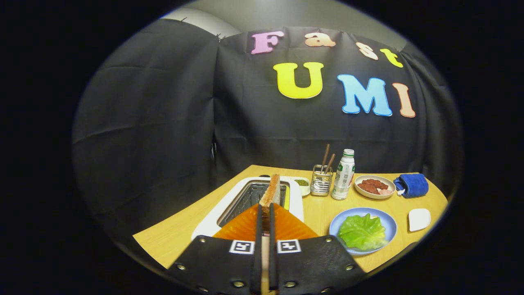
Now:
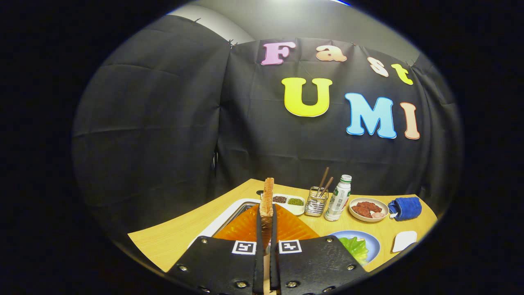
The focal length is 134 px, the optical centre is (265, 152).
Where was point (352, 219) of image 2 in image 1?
[360, 197]
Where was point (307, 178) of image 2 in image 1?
[308, 158]
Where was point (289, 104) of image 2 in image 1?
[283, 88]
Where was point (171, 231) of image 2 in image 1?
[175, 224]
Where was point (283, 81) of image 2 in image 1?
[275, 67]
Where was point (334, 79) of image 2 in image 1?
[325, 62]
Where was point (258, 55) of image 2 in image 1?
[247, 46]
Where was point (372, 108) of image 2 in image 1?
[365, 88]
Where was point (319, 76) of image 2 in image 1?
[310, 60]
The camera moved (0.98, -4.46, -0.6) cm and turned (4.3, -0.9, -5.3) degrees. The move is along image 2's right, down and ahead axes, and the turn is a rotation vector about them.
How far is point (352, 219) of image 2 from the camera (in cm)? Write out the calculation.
Same point in image 1: (360, 197)
Lens distortion: too large to triangulate
Depth by eye ≈ 38.7 cm
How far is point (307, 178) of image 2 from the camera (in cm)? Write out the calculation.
Same point in image 1: (308, 158)
Lens distortion: small
Without the rotation = (308, 158) rotated by (-4.3, 0.9, 5.3) degrees = (309, 172)
Disparity in y = 172 - 178 = -6 px, too small to triangulate
Depth by eye ≈ 78.5 cm
